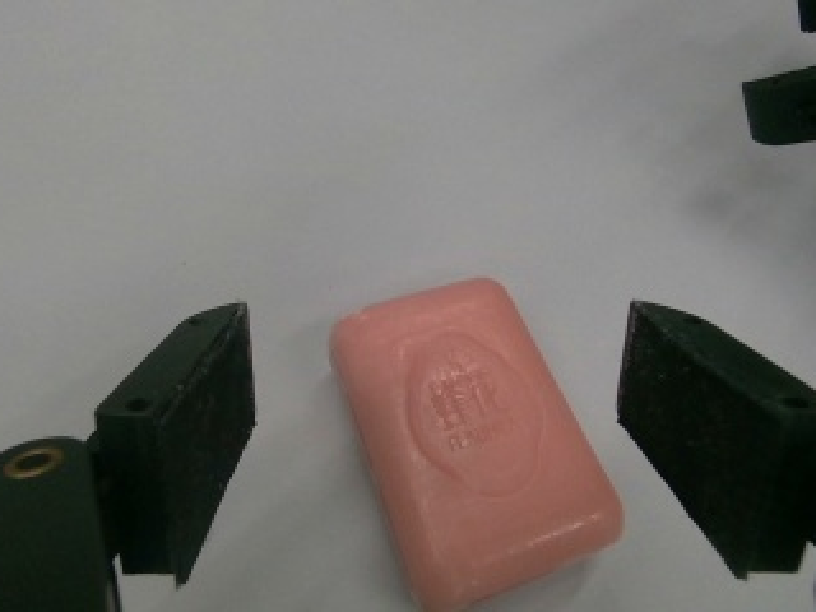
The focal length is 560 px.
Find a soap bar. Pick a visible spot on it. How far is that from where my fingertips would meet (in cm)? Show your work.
Where the fingertips would meet: pixel (427, 343), depth ≈ 11.4 cm
Soap bar: pixel (498, 495), depth ≈ 12.6 cm
Forward = object depth - fingertip depth = 12.6 - 11.4 = 1.2 cm
Right of the fingertips ≈ 1.7 cm
Down from the fingertips ≈ 3.6 cm
Distance = √(forward² + right² + down²) = √(1.2² + 1.7² + 3.6²) = 4.2 cm
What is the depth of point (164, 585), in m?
0.14
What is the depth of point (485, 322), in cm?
14.9
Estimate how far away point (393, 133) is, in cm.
22.6
